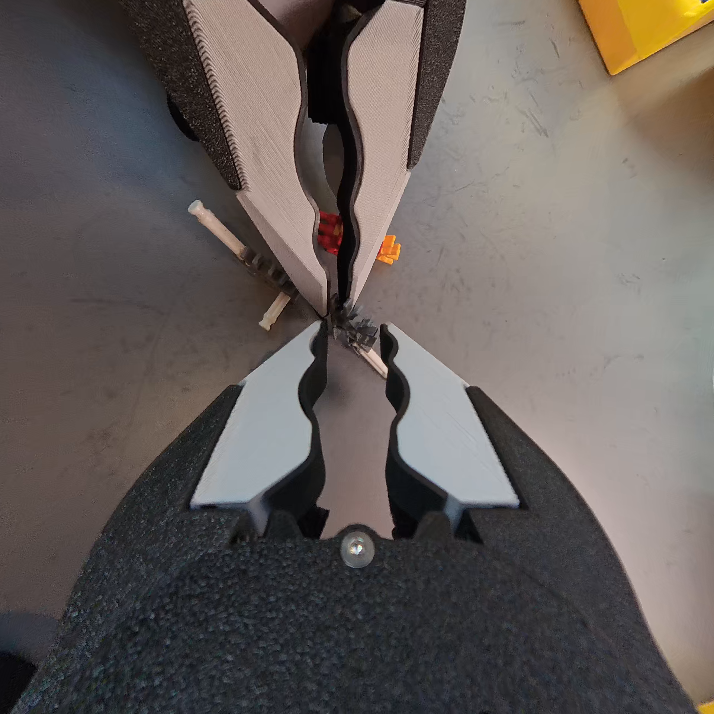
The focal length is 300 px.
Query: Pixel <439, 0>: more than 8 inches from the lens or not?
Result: No
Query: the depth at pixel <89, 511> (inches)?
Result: The camera is 5.2 inches from pixel <89, 511>.
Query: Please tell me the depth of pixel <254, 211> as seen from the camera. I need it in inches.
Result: Approximately 4.0 inches.
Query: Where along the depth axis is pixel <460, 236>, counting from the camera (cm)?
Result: 18.7 centimetres from the camera.
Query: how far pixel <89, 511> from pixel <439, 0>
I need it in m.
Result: I'd say 0.229 metres.
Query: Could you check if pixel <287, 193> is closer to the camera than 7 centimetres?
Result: No
